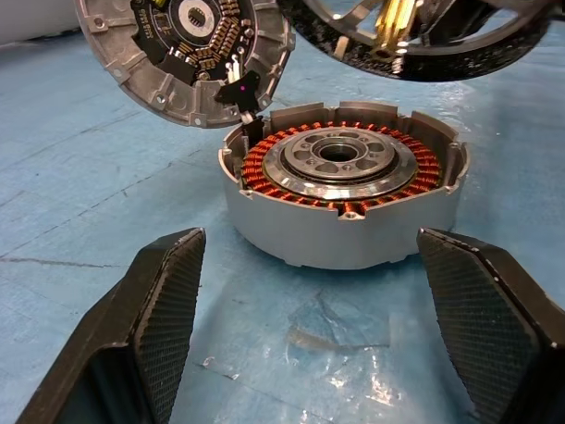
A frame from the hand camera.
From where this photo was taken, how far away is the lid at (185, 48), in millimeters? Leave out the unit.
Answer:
150
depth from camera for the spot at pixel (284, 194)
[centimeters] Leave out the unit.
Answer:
12.8
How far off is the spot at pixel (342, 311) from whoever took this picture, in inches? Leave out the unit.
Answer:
4.7
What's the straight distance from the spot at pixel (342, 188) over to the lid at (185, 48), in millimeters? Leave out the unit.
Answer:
89
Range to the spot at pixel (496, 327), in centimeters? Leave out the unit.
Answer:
6.9
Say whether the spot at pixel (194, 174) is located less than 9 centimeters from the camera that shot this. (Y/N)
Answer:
N
